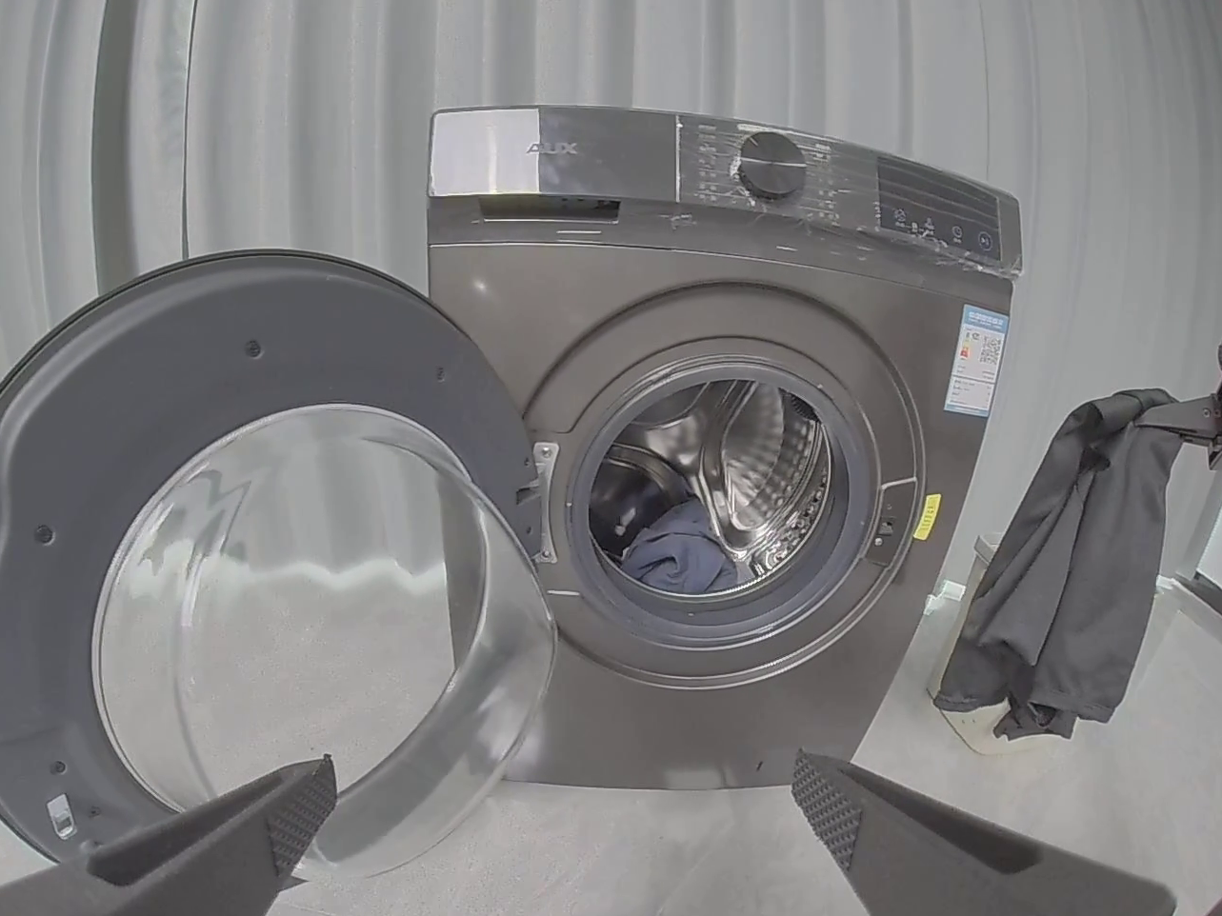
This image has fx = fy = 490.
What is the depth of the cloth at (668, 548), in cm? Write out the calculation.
True size ≈ 10.9 cm
Opposite edges: (654, 521), (692, 594)
Size in the image = √((692 - 654)² + (594 - 521)²) = 82 px
Depth = focal length · true size / size in the image = 490 · 10.9 / 82 = 65.1 cm
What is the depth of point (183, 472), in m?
0.20
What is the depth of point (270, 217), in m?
0.85
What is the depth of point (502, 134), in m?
0.35
